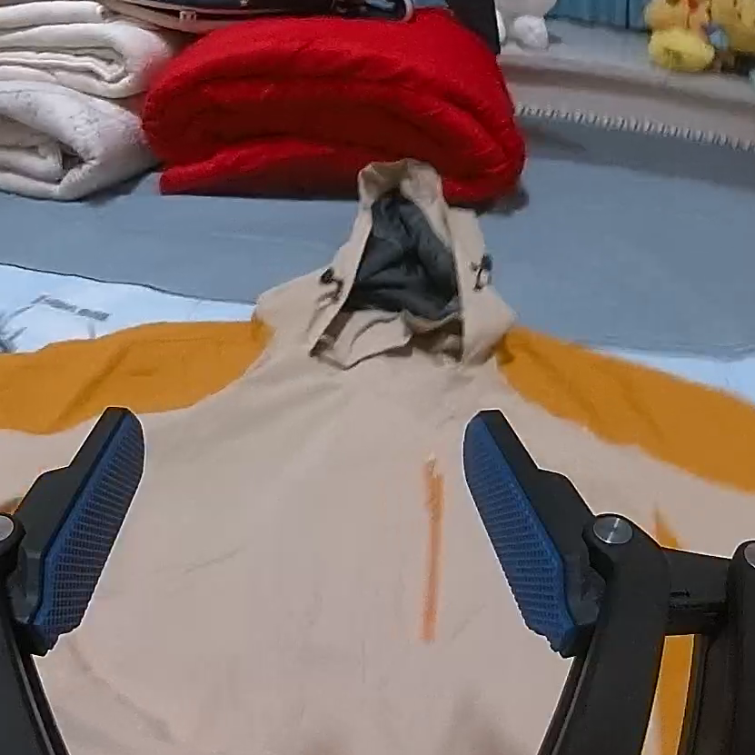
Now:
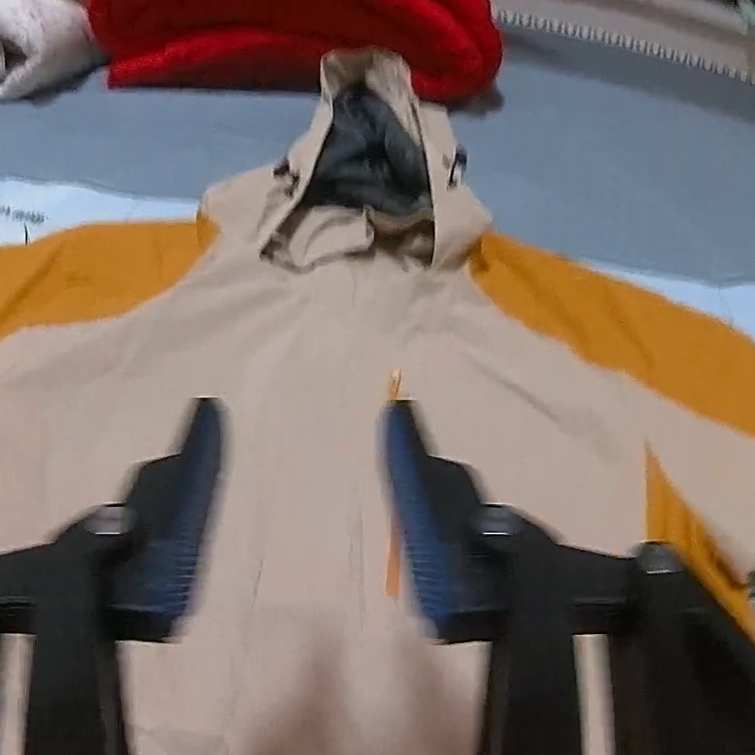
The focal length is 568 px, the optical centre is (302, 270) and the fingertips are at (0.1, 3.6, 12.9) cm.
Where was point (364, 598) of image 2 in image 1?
[401, 646]
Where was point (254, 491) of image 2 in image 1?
[308, 557]
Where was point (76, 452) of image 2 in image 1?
[153, 525]
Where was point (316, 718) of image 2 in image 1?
[359, 748]
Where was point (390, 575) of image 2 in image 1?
[425, 625]
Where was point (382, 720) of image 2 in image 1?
[417, 750]
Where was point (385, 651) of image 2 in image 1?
[420, 692]
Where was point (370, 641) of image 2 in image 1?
[405, 684]
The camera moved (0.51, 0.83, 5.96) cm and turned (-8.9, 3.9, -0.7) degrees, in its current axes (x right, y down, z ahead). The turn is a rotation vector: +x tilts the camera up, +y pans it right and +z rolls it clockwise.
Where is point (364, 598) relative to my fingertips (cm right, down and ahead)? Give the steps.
Match in image 1: (401, 646)
Lens distortion: too large to triangulate
Depth by eye ≈ 27.0 cm
Right of the camera ≈ 3.4 cm
Down from the camera ≈ 17.8 cm
From the fingertips = (right, down, depth) − fingertips = (3.4, 17.8, 27.0) − (0.1, 3.6, 12.9) = (3.3, 14.2, 14.1) cm
If I closed now, would that point be between the fingertips? no
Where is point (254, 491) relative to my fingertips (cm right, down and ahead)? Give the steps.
Match in image 1: (308, 557)
Lens distortion: too large to triangulate
Depth by eye ≈ 32.1 cm
Right of the camera ≈ -2.9 cm
Down from the camera ≈ 13.3 cm
From the fingertips = (right, down, depth) − fingertips = (-2.9, 13.3, 32.1) − (0.1, 3.6, 12.9) = (-3.0, 9.7, 19.2) cm
If I closed now, would that point be between the fingertips? no
